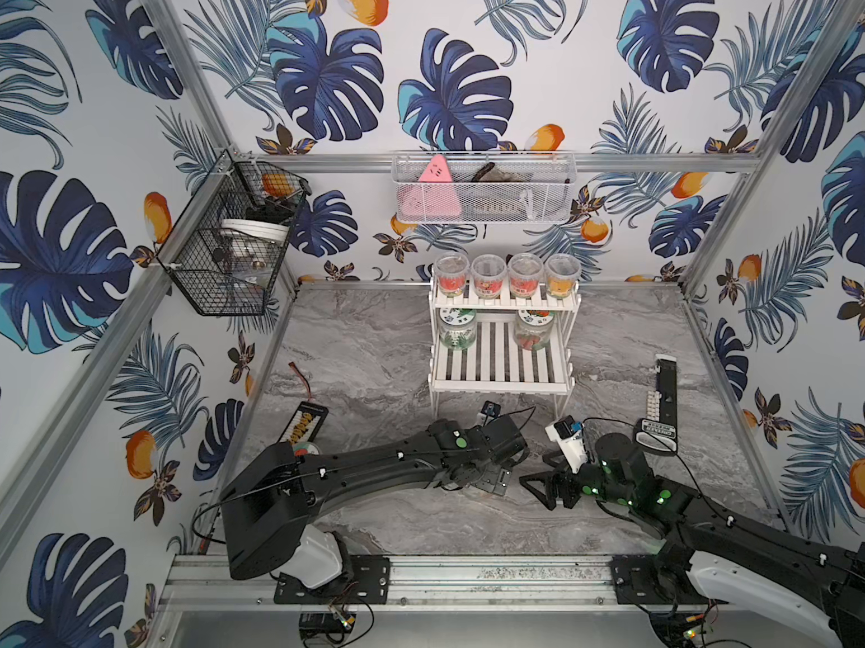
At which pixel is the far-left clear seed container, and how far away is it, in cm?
(451, 270), 79.5 cm
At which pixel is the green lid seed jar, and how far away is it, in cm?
(457, 325), 87.2 cm
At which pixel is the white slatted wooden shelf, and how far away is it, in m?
(494, 364), 0.913 m
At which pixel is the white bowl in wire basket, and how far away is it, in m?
(233, 231), 0.797 m
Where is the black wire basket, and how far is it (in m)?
(222, 255), 0.946 m
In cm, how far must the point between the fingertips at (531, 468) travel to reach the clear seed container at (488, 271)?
39.0
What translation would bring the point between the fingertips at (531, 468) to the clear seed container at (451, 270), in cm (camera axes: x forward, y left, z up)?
-1.4, 15.5, 38.3
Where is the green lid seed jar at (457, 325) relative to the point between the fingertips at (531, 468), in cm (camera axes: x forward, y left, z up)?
6.3, 14.5, 27.8
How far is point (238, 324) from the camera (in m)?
1.01
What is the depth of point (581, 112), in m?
0.89
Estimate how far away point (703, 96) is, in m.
0.86
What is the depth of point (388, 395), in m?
1.01
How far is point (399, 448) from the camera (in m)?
0.53
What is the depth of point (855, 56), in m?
0.74
